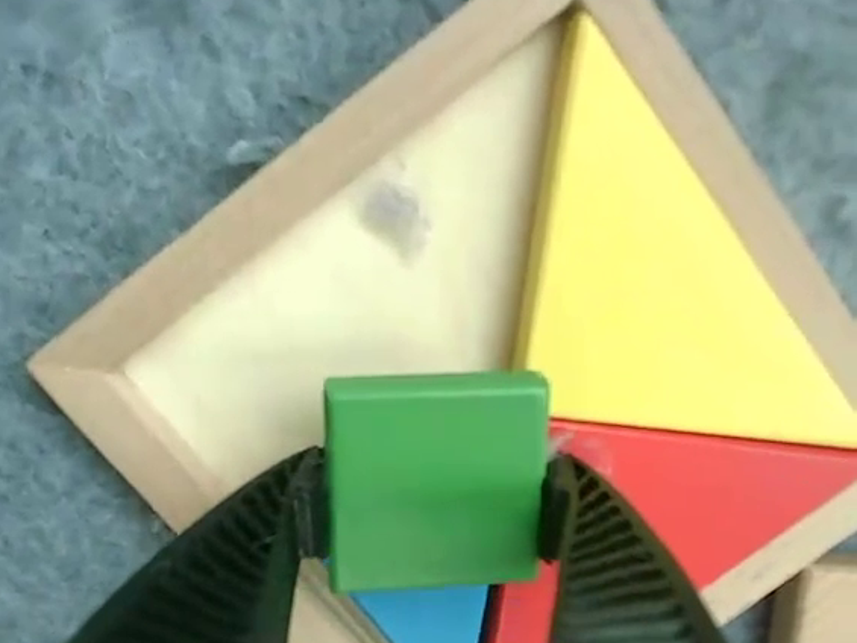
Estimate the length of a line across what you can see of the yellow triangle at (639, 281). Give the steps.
Real size ≈ 4.3 cm
Edges: (518, 362), (729, 222)
Size in pixels = √((729 - 518)² + (362 - 222)²) = 253 px
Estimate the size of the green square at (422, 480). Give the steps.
Real size ≈ 3.4 cm
Edges: (330, 484), (542, 477)
Size in pixels = √((542 - 330)² + (484 - 477)²) = 212 px
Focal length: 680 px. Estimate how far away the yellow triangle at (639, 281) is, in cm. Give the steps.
Distance = focal length × real size / size in pixels = 680 × 4.3 / 253 = 11.6 cm
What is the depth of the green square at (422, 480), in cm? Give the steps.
Distance = focal length × real size / size in pixels = 680 × 3.4 / 212 = 10.9 cm
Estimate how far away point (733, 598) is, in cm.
13.1
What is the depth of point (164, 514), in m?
0.12
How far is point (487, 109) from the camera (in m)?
0.12
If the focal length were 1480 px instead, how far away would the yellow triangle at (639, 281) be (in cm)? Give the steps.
Distance = focal length × real size / size in pixels = 1480 × 4.3 / 253 = 25.2 cm
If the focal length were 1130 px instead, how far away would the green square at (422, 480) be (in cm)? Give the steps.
Distance = focal length × real size / size in pixels = 1130 × 3.4 / 212 = 18.1 cm
